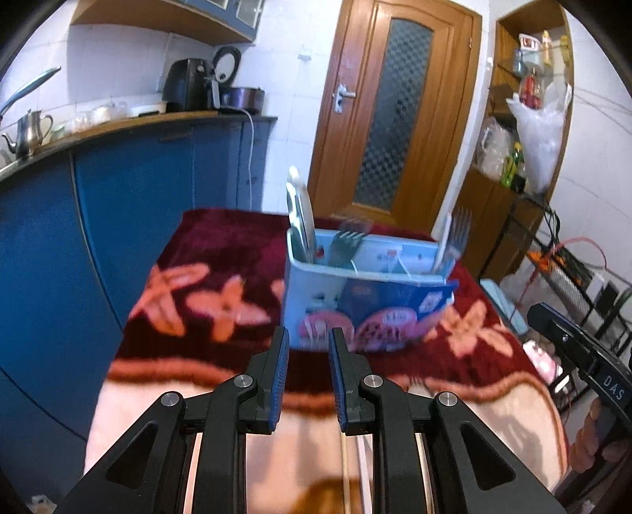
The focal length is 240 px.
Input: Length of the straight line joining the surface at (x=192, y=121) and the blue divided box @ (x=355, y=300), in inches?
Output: Estimated: 31.2 in.
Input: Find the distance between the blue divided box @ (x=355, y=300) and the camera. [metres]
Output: The camera is 0.204 m from the blue divided box @ (x=355, y=300).
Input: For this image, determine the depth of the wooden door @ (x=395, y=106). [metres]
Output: It's about 1.094 m away.
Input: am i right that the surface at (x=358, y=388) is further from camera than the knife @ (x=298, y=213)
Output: Nope
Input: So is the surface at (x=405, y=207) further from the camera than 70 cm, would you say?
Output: Yep
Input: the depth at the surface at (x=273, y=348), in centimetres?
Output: The camera is 10.1 cm from the surface at (x=273, y=348).
